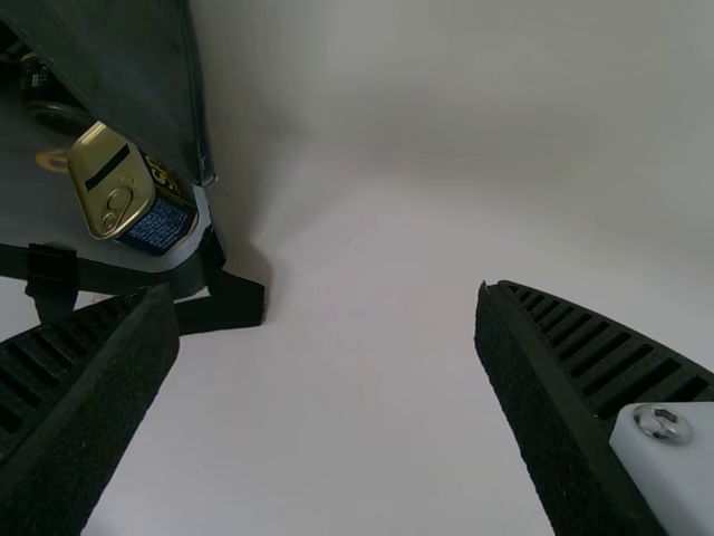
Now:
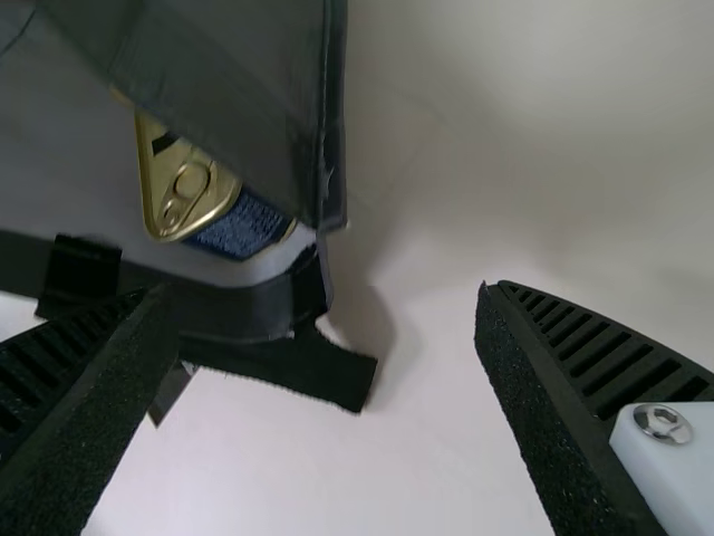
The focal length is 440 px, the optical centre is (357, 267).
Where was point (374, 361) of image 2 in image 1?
[262, 287]
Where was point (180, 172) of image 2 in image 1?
[110, 195]
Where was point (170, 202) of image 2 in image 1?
[107, 215]
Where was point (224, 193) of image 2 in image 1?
[144, 198]
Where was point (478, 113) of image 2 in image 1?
[296, 128]
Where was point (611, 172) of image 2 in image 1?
[368, 144]
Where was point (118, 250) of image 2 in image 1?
[74, 251]
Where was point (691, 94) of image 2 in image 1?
[395, 98]
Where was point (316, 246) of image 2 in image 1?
[211, 225]
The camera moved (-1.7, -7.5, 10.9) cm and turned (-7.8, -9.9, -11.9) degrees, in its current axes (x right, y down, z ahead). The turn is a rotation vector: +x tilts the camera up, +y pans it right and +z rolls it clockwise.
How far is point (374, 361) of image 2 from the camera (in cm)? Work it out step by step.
Match in image 1: (262, 287)
Lens distortion: small
With the camera's turn undone = (262, 287) rotated by (7.8, 9.9, 11.9) degrees = (343, 216)
Parallax in y = 216 - 361 = -145 px
Pixels from centre = 216 - 267 = -51 px
Depth = (focal length * move down - pixels from centre * move ahead) / parallax = (440 * (-7.5) - (-51) * 10.9) / (-145) = (-3300 - (-555.9)) / (-145) = -2744.1 / (-145) = 18.9 cm
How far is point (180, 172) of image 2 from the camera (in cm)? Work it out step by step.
Match in image 1: (110, 195)
Lens distortion: small
With the camera's turn undone = (110, 195) rotated by (7.8, 9.9, 11.9) degrees = (219, 99)
Parallax in y = 99 - 172 = -73 px
Pixels from centre = 99 - 267 = -168 px
Depth = (focal length * move down - pixels from centre * move ahead) / parallax = (440 * (-7.5) - (-168) * 10.9) / (-73) = (-3300 - (-1831.2)) / (-73) = -1468.8 / (-73) = 20.1 cm
